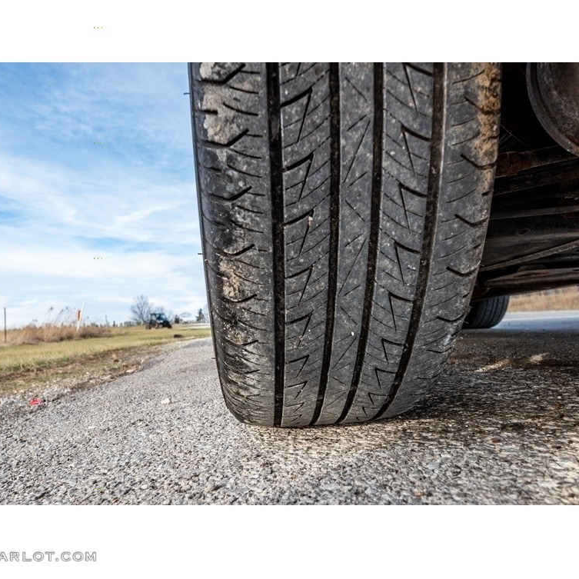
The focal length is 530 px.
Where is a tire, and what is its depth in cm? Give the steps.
Location: (341, 230)
Edges: (303, 425), (369, 66)
Size in pixels = √((369 − 303)² + (425 − 66)²) = 365 px
Actual size ≈ 30.0 cm
Depth = focal length × actual size ÷ size in pixels = 530 × 30.0 ÷ 365 = 43.6 cm
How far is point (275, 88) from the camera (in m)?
0.394
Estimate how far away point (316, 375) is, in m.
0.504
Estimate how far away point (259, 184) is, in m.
0.415
